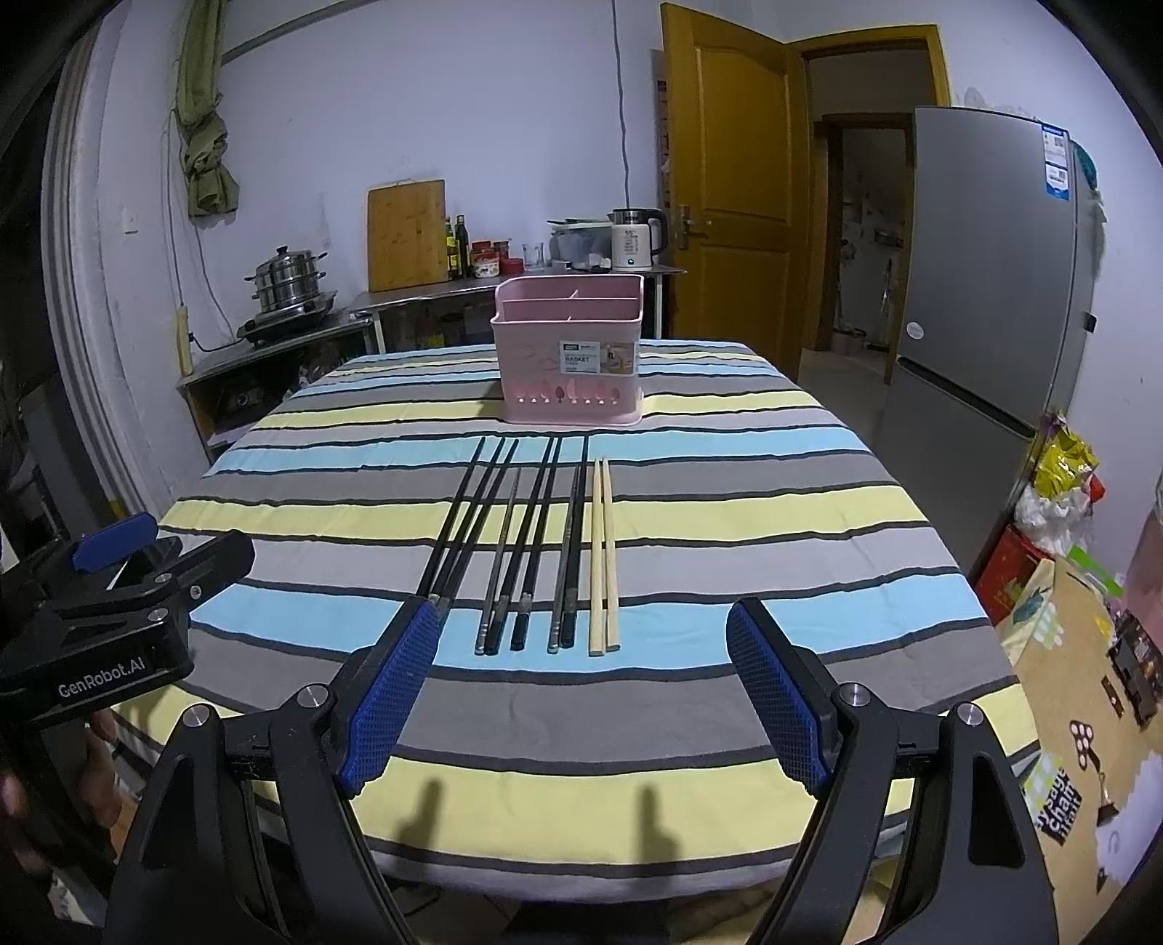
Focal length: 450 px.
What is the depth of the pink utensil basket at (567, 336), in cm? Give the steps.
True span: about 13.8 cm
Opposite edges: (497, 350), (637, 350)
Apparent span = 637 - 497 = 140 px
Depth = focal length * true span / apparent span = 450 * 13.8 / 140 = 44.4 cm
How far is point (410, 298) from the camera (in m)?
1.26
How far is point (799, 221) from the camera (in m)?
1.66
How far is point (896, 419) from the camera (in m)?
1.05
